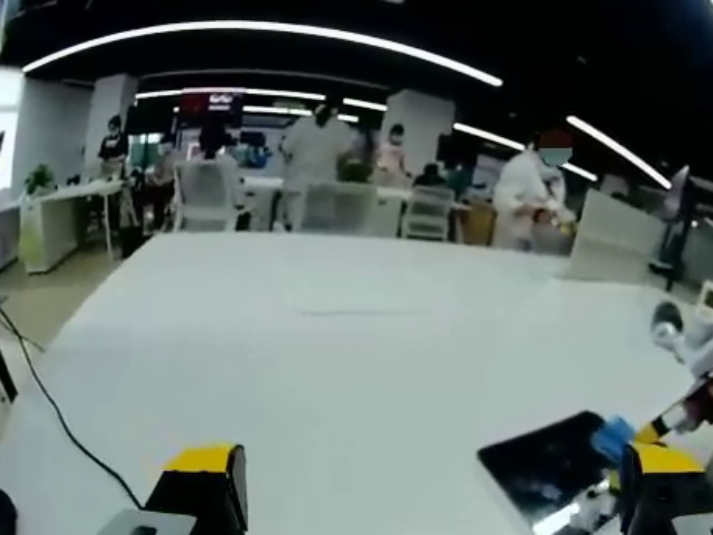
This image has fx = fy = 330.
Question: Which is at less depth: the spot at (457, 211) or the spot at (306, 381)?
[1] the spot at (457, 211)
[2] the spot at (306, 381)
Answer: [2]

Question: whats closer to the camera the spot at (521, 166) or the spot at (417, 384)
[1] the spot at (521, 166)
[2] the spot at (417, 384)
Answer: [2]

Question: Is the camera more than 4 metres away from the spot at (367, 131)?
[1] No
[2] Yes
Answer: [2]

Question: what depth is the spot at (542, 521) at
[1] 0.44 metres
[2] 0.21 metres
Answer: [2]

